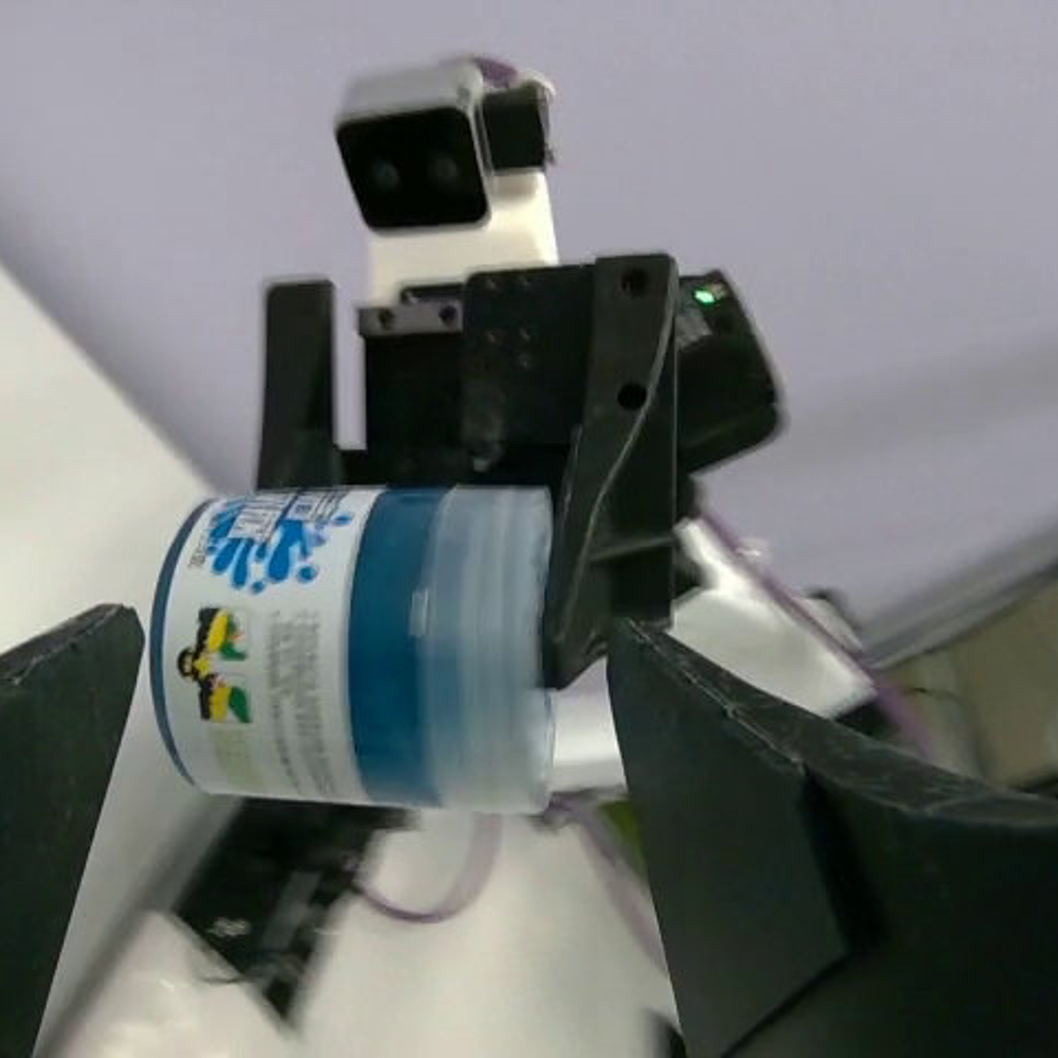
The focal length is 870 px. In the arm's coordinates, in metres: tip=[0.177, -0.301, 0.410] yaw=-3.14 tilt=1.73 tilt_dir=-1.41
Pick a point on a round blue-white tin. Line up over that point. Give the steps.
Round blue-white tin: pixel (347, 633)
Where the gripper would land: (222, 746)
Offset right in the image ≈ 0.003 m
Offset up in the image ≈ 0.010 m
Image right, in the arm's axes = (cos(yaw), sin(yaw)) = (cos(-3.14), sin(-3.14)) = (-1.000, -0.002)
Image up, in the arm's axes = (-sin(yaw), cos(yaw)) = (0.002, -1.000)
Move = offset right × image right + offset up × image up = 0.003 × (-1.000, -0.002) + 0.010 × (0.002, -1.000) = (-0.003, -0.010) m
Target = tip + move = (0.177, -0.301) + (-0.003, -0.010) = (0.174, -0.311) m
Distance to move = √((-0.003)² + (-0.010)²) = 0.010 m
Lined up to begin with (within 0.02 m)? 0.010 < 0.02, so yes
